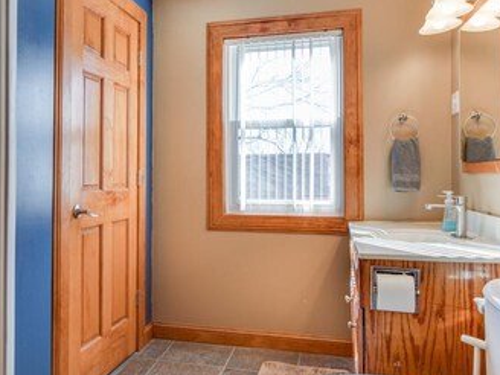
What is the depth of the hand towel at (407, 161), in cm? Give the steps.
Opposite edges: (404, 138), (405, 192)
True size ≈ 30.5 cm
Size in pixels = √((405 − 404)² + (192 − 138)²) = 54 px
Focal length ≈ 460 px
Distance = focal length × true size / size in pixels = 460 × 30.5 / 54 = 259.8 cm
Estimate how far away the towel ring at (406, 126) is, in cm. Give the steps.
Opposite edges: (389, 126), (419, 126)
True size ≈ 17.3 cm
Size in pixels = 419 − 389 = 30 px
Distance = focal length × true size / size in pixels = 460 × 17.3 / 30 = 265.3 cm
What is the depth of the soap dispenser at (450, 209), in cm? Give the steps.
Opposite edges: (449, 190), (449, 234)
True size ≈ 20.6 cm
Size in pixels = 234 − 190 = 44 px
Distance = focal length × true size / size in pixels = 460 × 20.6 / 44 = 215.4 cm
